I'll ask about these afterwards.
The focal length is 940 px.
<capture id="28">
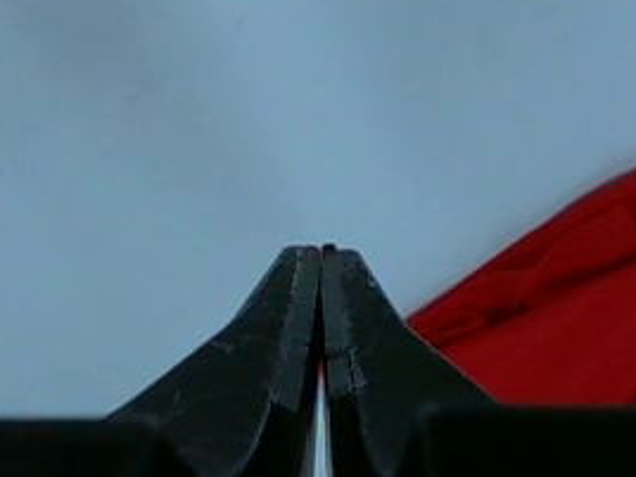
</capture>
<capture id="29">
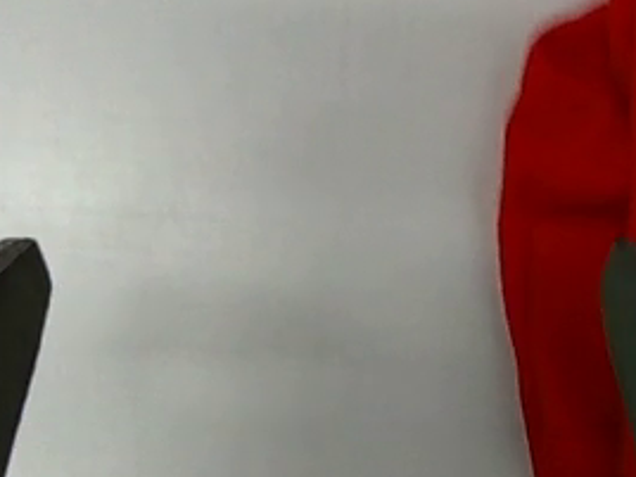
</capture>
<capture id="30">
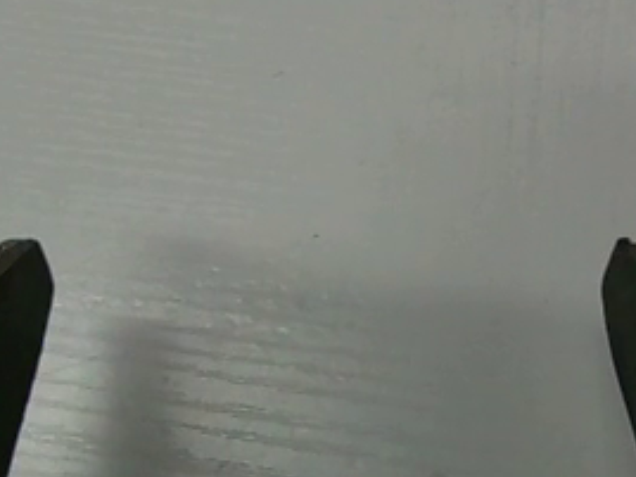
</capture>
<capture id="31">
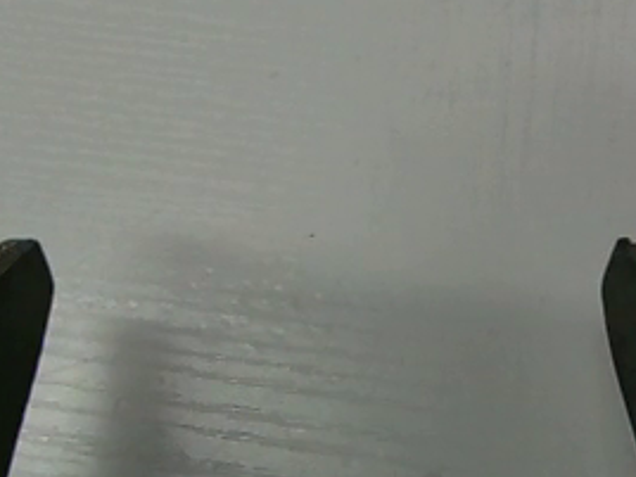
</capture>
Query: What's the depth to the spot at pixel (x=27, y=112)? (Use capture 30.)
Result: Measured from the camera, the spot at pixel (x=27, y=112) is 7.8 inches away.
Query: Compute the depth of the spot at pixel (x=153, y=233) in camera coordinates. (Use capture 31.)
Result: The estimated depth of the spot at pixel (x=153, y=233) from the camera is 7.4 inches.
